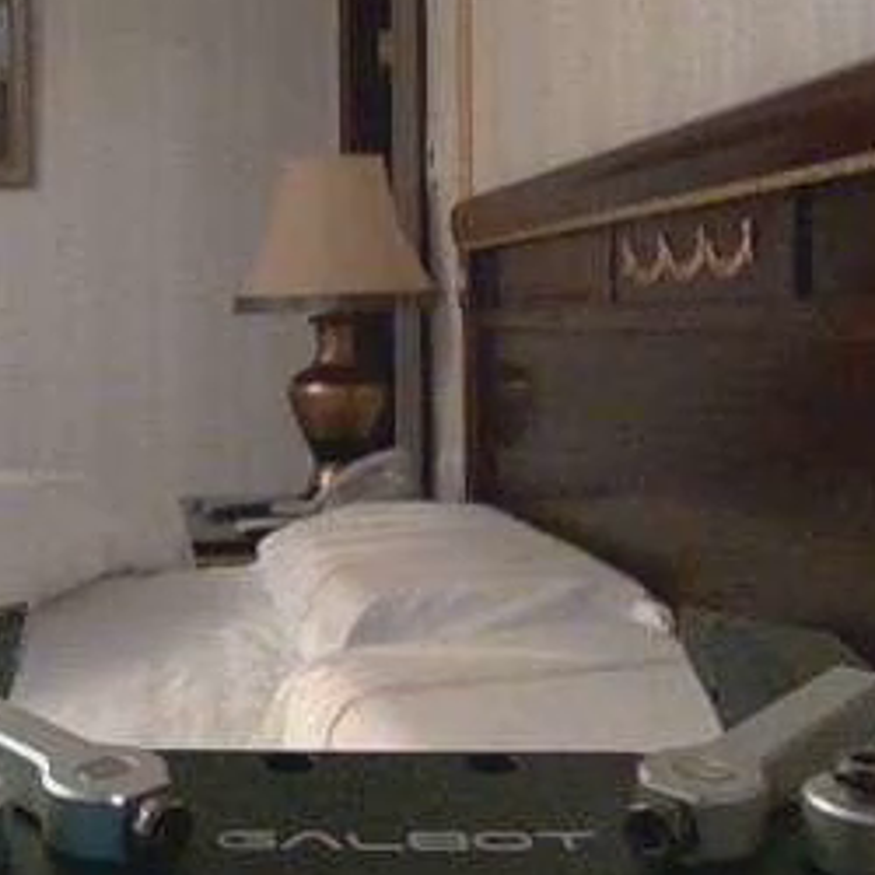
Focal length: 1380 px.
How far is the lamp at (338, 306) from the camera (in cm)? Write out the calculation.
Physical size ≈ 56.5 cm
Opposite edges: (284, 171), (384, 421)
Size in pixels = √((384 − 284)² + (421 − 171)²) = 269 px
Depth = focal length × physical size ÷ size in pixels = 1380 × 56.5 ÷ 269 = 289.9 cm
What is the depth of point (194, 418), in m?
4.091
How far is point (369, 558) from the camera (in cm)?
176.8
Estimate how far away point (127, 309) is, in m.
4.071
